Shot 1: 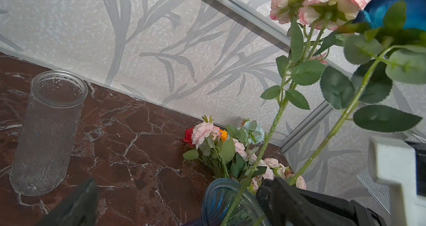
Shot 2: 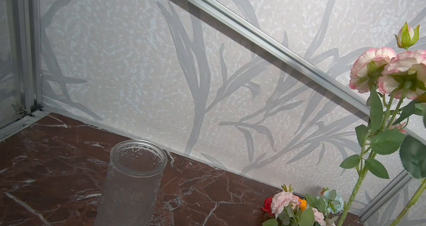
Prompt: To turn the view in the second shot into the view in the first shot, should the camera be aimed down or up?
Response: down

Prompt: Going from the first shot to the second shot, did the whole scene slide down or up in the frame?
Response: down

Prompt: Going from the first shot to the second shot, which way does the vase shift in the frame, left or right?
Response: right

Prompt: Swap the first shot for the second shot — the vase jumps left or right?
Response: right

